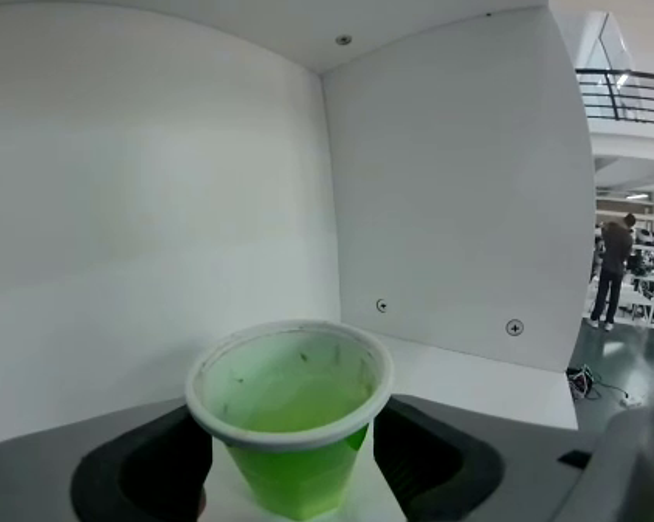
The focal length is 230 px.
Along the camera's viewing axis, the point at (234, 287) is 0.173 m out.
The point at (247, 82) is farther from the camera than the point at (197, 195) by 0.023 m.
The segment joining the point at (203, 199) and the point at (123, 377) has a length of 0.135 m.
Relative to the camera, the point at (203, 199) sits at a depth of 0.150 m.
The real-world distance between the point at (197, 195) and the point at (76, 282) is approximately 0.096 m.
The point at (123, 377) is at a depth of 0.105 m.
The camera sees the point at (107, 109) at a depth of 0.093 m.
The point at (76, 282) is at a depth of 0.087 m.
